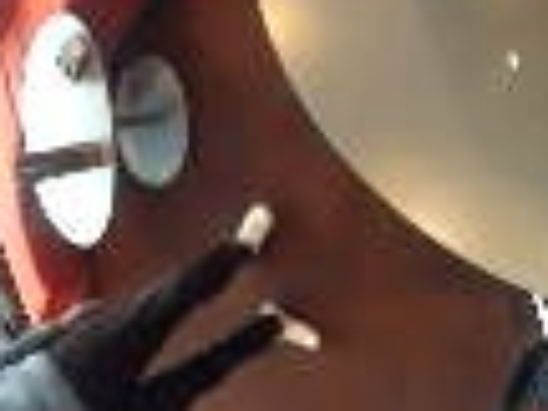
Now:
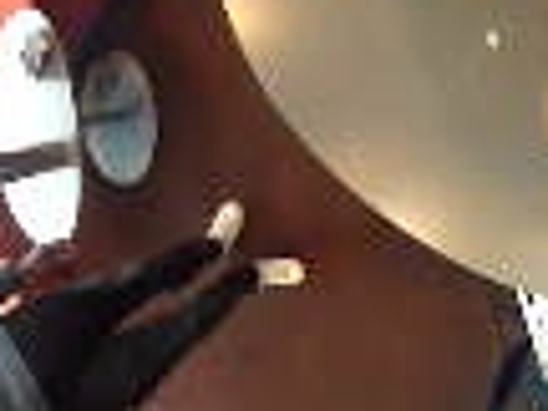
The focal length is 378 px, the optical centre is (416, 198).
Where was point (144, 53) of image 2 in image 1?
[178, 58]
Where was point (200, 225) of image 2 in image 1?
[230, 228]
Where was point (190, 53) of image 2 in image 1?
[223, 60]
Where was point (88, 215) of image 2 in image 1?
[121, 216]
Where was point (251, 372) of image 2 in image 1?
[273, 373]
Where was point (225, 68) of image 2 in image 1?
[259, 75]
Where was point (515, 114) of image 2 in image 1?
[534, 125]
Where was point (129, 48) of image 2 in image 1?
[163, 53]
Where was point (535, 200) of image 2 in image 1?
out of view
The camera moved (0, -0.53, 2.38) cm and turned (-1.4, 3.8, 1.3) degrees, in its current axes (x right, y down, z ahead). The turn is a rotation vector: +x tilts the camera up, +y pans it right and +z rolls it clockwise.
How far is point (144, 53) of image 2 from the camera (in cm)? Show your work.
In image 1: (178, 58)
Lens distortion: too large to triangulate
Depth by eye ≈ 130.7 cm
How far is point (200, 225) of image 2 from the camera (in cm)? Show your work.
In image 1: (230, 228)
Lens distortion: too large to triangulate
Depth by eye ≈ 141.9 cm
